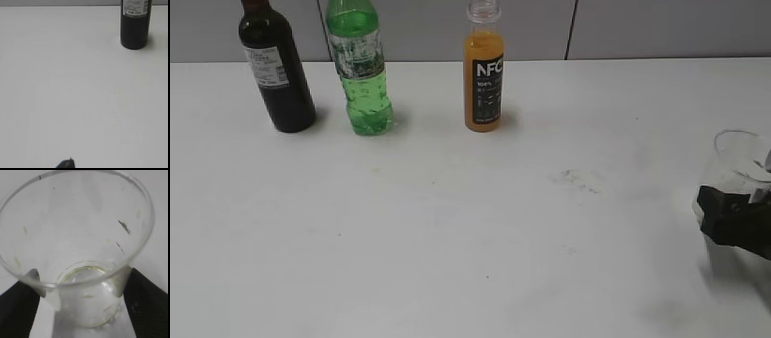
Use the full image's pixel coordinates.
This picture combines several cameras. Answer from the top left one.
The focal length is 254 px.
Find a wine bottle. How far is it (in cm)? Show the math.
Position in the image: (135, 20)
Edges: (120, 21), (149, 22)
Span in pixels = √((149 - 120)² + (22 - 21)²) = 29 px
Physical span ≈ 5.7 cm
Distance from the camera = focal length · physical span / span in pixels = 254 · 5.7 / 29 = 49.9 cm
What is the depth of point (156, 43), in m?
0.55
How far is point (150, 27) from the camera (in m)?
0.59
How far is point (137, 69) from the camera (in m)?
0.50
